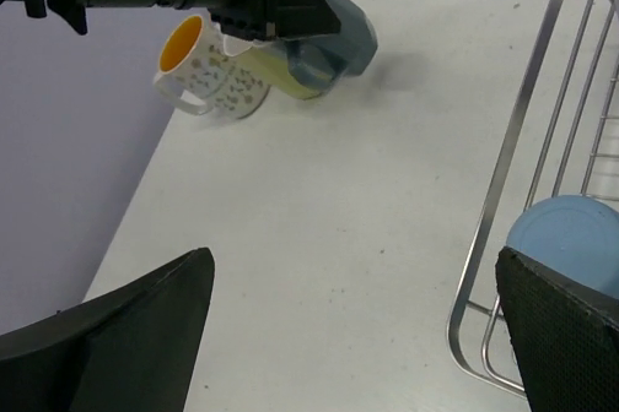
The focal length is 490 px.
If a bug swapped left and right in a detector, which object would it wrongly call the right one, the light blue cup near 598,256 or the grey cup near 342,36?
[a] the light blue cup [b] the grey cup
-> [b] the grey cup
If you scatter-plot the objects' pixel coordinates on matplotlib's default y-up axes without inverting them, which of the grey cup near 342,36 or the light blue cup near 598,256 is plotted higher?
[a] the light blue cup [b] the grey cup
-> [a] the light blue cup
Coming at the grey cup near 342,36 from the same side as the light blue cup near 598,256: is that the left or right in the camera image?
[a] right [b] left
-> [a] right
